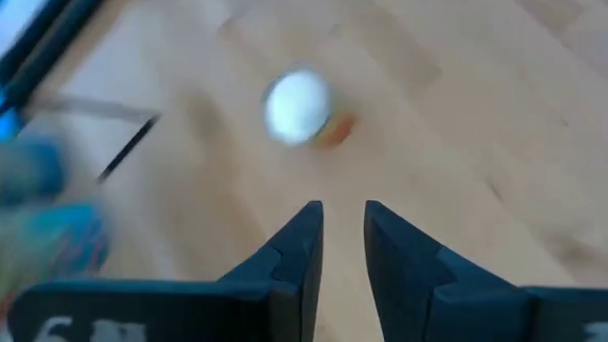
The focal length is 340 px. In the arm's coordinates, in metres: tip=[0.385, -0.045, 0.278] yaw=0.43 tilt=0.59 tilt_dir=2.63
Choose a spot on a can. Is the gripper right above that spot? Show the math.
Can: at (311, 120)
Spot straight below the gripper: (417, 202)
Error right in the image ≈ -0.078 m
Error up in the image ≈ 0.073 m
Image right, in the arm's axes = (cos(yaw), sin(yaw)) = (cos(0.43), sin(0.43)) = (0.909, 0.417)
Image up, in the arm's axes = (-sin(yaw), cos(yaw)) = (-0.417, 0.909)
Move = error right × image right + error up × image up = -0.078 × (0.909, 0.417) + 0.073 × (-0.417, 0.909) = (-0.101, 0.034) m
Goal = tip + move = (0.385, -0.045) + (-0.101, 0.034) = (0.284, -0.011) m
Distance to move = √((-0.101)² + 0.034²) = 0.107 m
Lined up (within 0.02 m)? 0.107 ≥ 0.02, so no
